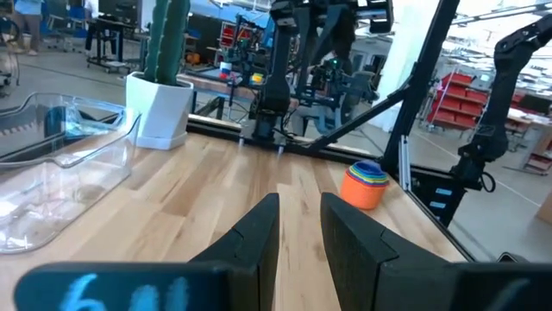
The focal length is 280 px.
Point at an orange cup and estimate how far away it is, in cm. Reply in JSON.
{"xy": [363, 195], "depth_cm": 52.9}
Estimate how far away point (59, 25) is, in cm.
473.8
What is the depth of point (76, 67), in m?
4.71
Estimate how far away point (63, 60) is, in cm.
492.0
